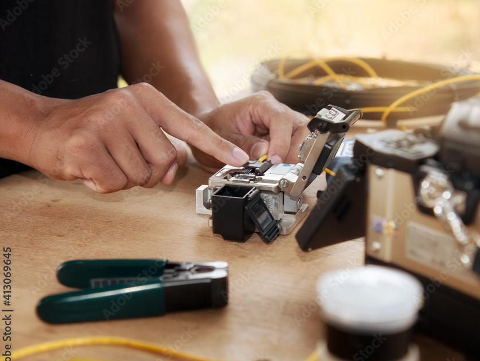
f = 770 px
* **more remote of the fiber optic cleaver and the white container lid:** fiber optic cleaver
* **the black cable coil camera range (cm):** 87.2
* **which nearer the point at [53, 244] or the point at [191, 300]:** point at [191, 300]
* **the point at [55, 153] depth from viewpoint (cm):** 64.2
